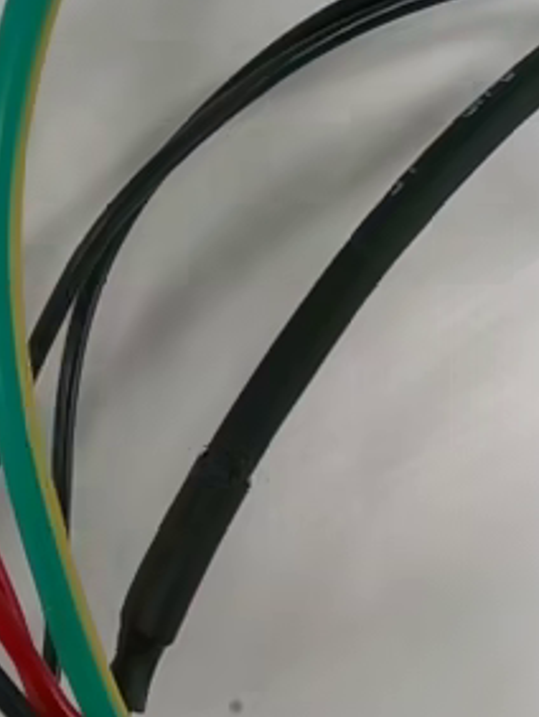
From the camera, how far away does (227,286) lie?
113 millimetres

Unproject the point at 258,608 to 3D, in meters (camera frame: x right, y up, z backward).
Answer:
(-0.001, -0.031, -0.122)

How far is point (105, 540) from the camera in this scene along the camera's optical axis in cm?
11.3

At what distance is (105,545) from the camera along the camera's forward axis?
0.370 feet

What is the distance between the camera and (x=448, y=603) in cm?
13.4

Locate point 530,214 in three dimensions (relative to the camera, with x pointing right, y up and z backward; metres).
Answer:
(0.033, 0.018, -0.130)

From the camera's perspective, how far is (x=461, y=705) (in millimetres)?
138

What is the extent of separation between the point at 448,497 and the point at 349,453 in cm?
1.7

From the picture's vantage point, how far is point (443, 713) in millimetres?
137

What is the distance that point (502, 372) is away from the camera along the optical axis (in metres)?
0.132

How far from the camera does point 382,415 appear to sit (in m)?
0.125

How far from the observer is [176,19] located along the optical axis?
0.106m

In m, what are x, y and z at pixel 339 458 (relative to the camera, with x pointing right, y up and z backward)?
(0.009, -0.013, -0.123)

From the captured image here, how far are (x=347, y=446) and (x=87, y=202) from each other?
0.142 feet
